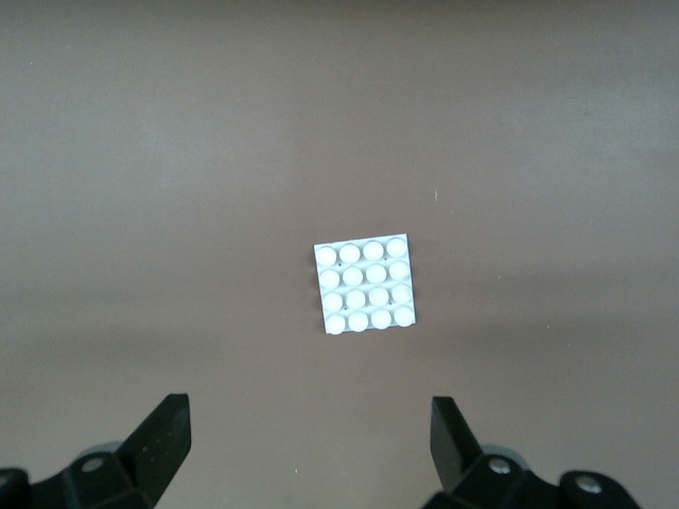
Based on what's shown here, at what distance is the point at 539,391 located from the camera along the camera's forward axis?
59.2 centimetres

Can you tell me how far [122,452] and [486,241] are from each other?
0.524 metres

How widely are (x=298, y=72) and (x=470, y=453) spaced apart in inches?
20.64

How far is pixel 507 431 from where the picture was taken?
602 mm

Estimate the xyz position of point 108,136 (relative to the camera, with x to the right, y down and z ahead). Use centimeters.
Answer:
(-32.0, -16.4, 55.8)

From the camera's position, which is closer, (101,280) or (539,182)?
(539,182)

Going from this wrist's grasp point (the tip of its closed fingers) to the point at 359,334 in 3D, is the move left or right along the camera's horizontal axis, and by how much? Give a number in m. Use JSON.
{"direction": "right", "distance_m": 0.035}

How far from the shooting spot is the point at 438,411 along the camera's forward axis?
0.157 m

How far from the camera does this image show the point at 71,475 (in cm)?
10.1

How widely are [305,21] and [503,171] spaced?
0.327m

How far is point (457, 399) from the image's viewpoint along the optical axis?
1.960 feet

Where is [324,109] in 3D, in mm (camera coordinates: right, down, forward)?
(-24, -195, 545)

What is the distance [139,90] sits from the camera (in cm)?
54.8

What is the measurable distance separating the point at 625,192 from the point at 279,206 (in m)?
0.469

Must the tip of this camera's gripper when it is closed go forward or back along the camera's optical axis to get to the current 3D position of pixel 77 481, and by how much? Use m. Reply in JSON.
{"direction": "back", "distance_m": 0.065}

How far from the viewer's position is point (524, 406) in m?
0.596

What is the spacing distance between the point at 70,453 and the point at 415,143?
692 millimetres

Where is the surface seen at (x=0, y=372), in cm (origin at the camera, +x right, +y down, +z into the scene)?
(-51.3, 17.5, 61.1)

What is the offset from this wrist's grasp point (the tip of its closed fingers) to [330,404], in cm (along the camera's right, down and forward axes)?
(-0.6, 15.9, 44.1)

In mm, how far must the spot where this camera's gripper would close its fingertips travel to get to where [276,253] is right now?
425

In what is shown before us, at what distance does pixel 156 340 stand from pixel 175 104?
336mm

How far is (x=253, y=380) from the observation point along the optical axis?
60.3cm

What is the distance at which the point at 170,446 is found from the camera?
133mm

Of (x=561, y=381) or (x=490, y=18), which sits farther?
(x=561, y=381)
